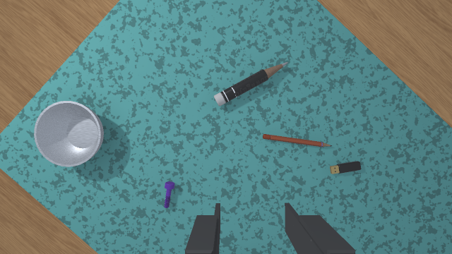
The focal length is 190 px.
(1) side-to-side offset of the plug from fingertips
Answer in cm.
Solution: right by 16.7
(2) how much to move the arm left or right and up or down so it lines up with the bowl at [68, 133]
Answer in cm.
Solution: left by 27.2 and up by 6.2
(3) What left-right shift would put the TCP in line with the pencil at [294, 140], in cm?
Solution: right by 8.6
